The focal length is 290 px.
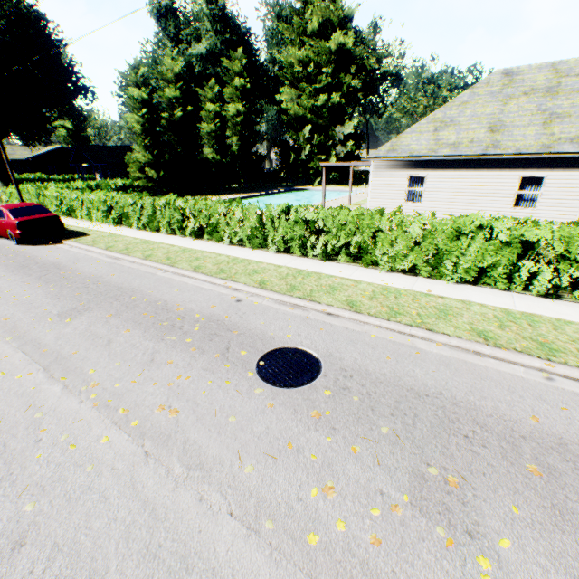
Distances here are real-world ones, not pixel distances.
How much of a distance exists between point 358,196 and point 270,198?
440 inches

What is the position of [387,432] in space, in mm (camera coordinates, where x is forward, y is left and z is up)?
(3746, -1270, -1855)

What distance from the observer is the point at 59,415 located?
4.09 metres

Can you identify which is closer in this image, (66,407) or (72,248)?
(66,407)

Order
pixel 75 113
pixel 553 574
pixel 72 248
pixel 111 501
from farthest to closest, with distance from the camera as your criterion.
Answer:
1. pixel 75 113
2. pixel 72 248
3. pixel 111 501
4. pixel 553 574

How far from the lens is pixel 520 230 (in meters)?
7.23

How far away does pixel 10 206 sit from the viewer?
43.3 feet

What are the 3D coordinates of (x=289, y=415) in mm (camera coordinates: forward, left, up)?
(4023, 6, -1754)

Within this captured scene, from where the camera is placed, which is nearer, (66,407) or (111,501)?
(111,501)

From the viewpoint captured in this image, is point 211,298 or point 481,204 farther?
point 481,204

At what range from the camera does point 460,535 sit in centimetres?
271

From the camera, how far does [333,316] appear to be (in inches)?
262

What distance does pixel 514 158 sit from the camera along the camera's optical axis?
13172mm

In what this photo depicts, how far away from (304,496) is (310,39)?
48.6 m

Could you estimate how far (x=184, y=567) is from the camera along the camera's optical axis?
252cm

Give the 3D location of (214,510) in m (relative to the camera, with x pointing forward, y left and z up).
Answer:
(2.94, 0.76, -2.24)

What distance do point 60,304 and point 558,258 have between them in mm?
12290

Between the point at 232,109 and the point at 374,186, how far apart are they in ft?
98.5

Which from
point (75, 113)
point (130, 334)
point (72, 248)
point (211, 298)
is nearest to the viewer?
point (130, 334)

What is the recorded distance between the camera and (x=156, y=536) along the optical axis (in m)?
2.74

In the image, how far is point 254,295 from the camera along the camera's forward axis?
778 cm

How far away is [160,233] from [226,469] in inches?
514

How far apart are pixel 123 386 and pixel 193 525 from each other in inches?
101
